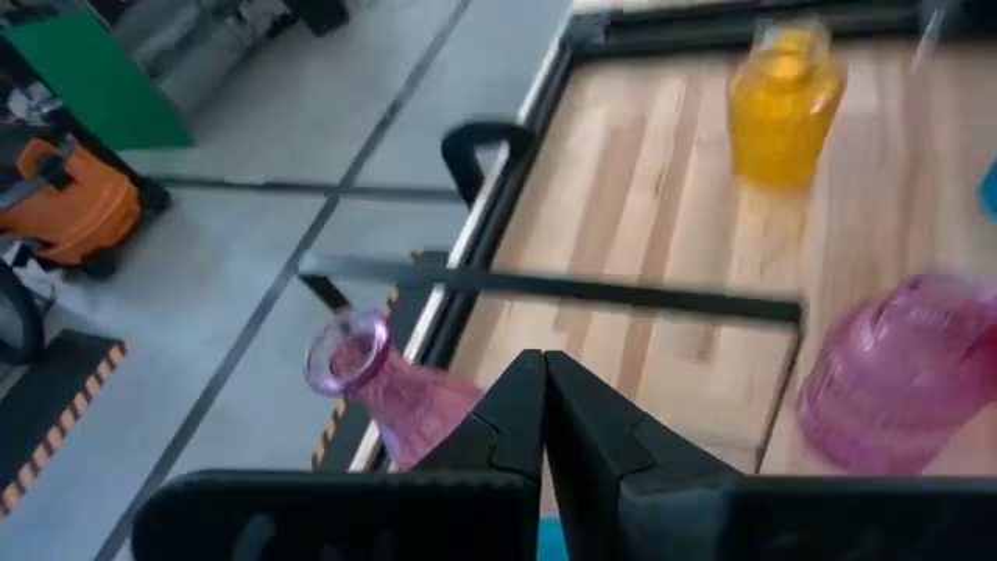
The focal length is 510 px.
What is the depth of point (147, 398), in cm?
170.4
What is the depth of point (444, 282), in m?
0.193
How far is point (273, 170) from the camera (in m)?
2.317
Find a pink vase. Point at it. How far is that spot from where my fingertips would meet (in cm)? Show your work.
Where the fingertips would meet: at (548, 372), depth ≈ 11.0 cm
Pink vase: at (898, 387), depth ≈ 20.8 cm
Ahead = object depth - fingertip depth = 20.8 - 11.0 = 9.8 cm
Right of the fingertips ≈ 15.5 cm
Down from the fingertips ≈ 2.4 cm
Distance = √(ahead² + right² + down²) = √(9.8² + 15.5² + 2.4²) = 18.5 cm
